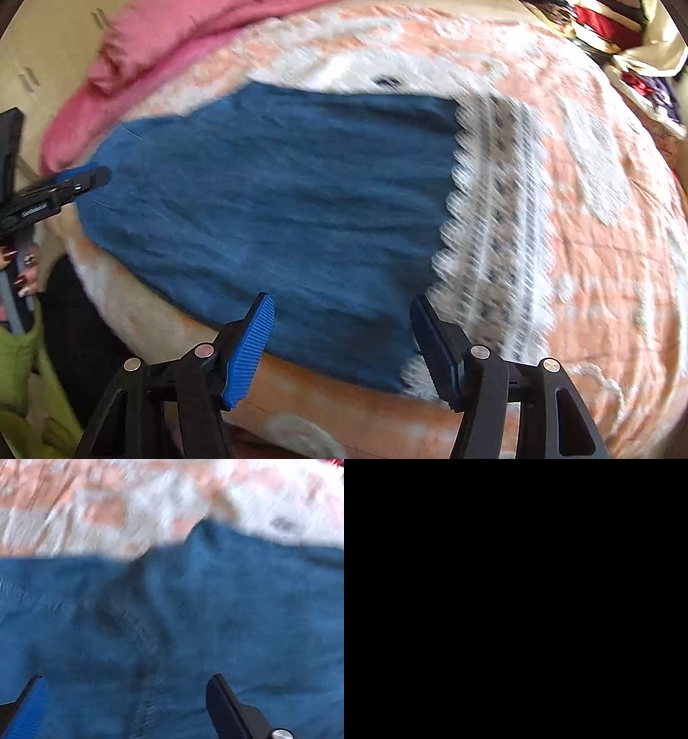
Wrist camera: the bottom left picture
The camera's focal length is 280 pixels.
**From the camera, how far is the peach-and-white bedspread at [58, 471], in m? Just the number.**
0.328

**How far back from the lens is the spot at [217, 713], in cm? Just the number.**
9.7

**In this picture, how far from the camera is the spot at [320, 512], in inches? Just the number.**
16.2

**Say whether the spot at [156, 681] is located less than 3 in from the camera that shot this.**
No.

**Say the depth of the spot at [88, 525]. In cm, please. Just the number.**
26.2

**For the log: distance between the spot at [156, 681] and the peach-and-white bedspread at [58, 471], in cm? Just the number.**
31.2

